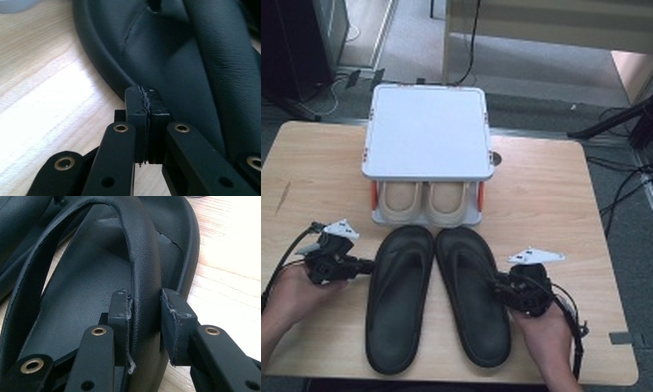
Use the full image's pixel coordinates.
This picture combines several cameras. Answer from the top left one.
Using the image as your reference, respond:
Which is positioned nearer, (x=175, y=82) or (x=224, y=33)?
(x=224, y=33)

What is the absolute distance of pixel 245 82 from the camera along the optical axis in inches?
3.69

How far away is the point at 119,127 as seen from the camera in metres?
0.08

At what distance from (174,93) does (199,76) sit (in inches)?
1.04

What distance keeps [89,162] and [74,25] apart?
0.11 meters

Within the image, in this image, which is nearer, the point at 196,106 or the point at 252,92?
the point at 252,92

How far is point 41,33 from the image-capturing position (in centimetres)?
12.6

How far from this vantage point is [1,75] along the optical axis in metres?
0.11

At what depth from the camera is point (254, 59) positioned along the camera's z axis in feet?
0.31

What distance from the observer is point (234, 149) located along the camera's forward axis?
8.3cm

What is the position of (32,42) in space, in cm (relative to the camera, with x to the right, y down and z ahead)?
(-7.0, -3.9, 12.2)

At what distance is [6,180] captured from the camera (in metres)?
0.10

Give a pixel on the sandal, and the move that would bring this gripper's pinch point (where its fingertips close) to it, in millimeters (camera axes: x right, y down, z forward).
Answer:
[194,61], offset (44, -30, 26)

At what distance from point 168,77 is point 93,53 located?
0.06 meters

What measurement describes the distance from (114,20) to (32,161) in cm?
10.6

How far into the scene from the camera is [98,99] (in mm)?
124

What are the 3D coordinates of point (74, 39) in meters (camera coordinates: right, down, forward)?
(-0.042, -0.044, 0.132)

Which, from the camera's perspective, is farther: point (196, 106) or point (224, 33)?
point (196, 106)
